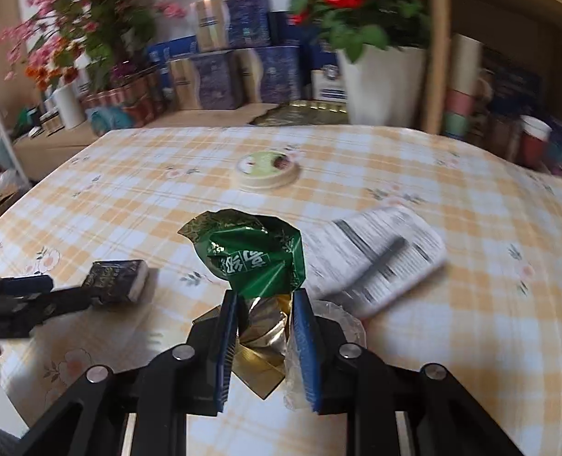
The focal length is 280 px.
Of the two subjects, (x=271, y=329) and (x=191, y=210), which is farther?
(x=191, y=210)

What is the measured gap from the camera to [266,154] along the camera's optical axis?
1.268ft

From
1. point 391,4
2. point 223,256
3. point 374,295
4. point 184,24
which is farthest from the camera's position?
point 184,24

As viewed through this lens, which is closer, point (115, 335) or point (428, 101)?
point (115, 335)

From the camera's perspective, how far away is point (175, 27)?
79.0 cm

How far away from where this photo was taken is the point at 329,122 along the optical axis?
0.588m

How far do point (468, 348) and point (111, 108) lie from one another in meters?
0.889

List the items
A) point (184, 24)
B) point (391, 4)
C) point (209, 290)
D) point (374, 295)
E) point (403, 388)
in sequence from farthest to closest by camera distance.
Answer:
1. point (184, 24)
2. point (391, 4)
3. point (209, 290)
4. point (374, 295)
5. point (403, 388)

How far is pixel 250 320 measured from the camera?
119 millimetres

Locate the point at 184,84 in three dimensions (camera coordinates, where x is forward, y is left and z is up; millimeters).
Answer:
(716, 275, 420)

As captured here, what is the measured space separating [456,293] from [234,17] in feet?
2.421

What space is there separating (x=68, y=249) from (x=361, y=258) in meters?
0.340

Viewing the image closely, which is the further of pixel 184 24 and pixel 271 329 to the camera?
pixel 184 24

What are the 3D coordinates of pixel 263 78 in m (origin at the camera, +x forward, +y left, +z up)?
(0.681, 0.043, 0.399)

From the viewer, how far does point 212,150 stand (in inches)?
17.78

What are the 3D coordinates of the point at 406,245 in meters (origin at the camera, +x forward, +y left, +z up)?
(0.210, -0.100, -0.014)

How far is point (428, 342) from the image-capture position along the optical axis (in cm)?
18.6

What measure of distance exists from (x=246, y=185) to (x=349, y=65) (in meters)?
0.295

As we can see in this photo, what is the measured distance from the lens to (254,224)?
0.405ft

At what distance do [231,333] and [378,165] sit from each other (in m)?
0.355

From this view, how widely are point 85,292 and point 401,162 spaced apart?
416 mm

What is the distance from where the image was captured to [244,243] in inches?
4.65

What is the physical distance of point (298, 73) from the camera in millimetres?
650
